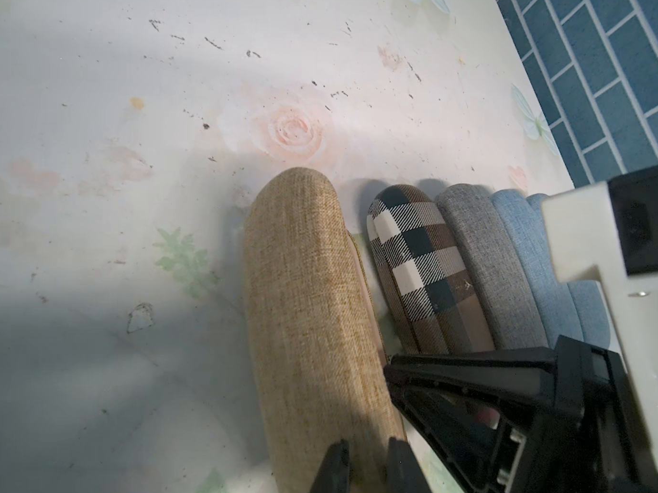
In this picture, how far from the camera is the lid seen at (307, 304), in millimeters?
about 107 mm
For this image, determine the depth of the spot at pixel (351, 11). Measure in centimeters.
about 30.4 cm
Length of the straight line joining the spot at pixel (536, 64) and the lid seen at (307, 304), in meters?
about 0.626 m
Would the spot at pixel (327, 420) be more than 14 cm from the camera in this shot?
no
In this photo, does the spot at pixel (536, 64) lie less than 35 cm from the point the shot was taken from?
no
